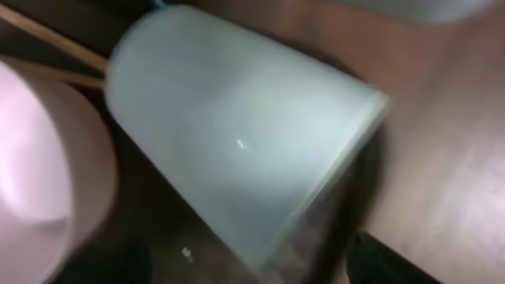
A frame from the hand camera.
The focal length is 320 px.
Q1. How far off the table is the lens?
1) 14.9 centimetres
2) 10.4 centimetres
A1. 1

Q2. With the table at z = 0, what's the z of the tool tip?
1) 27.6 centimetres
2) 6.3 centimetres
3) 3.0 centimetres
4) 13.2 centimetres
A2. 2

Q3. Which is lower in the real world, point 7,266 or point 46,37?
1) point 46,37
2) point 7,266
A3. 1

